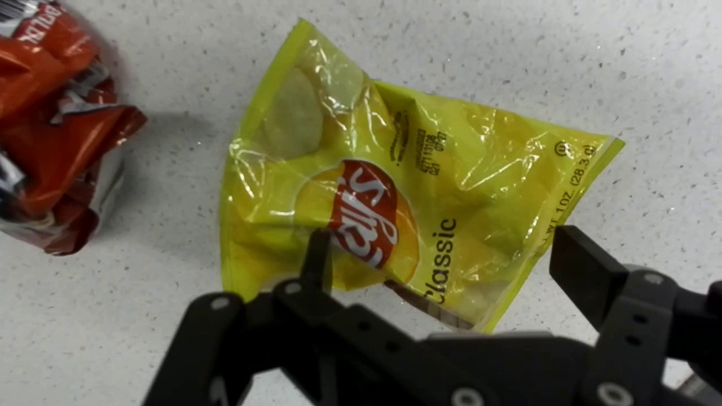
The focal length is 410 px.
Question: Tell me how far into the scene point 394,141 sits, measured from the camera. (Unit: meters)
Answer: It's 0.18 m away.

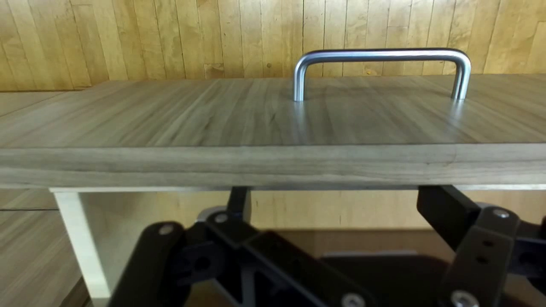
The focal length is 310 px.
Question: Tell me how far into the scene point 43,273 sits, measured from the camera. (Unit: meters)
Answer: It's 0.25 m away.

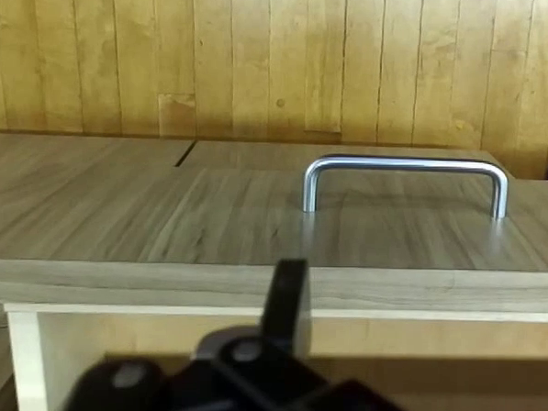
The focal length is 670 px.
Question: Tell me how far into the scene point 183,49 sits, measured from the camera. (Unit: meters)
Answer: It's 1.05 m away.

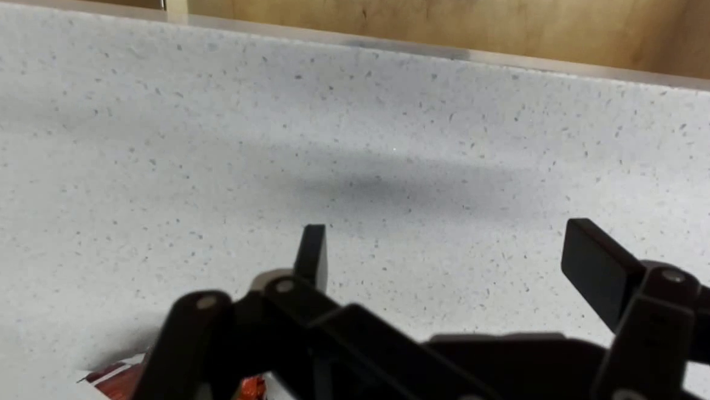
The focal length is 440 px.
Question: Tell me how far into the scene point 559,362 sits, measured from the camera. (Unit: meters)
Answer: It's 0.09 m away.

